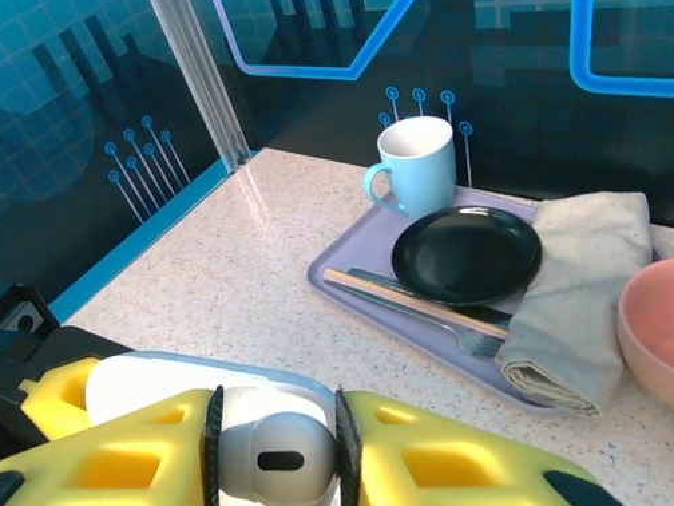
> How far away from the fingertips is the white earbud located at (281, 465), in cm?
The white earbud located at (281, 465) is 1.1 cm away.
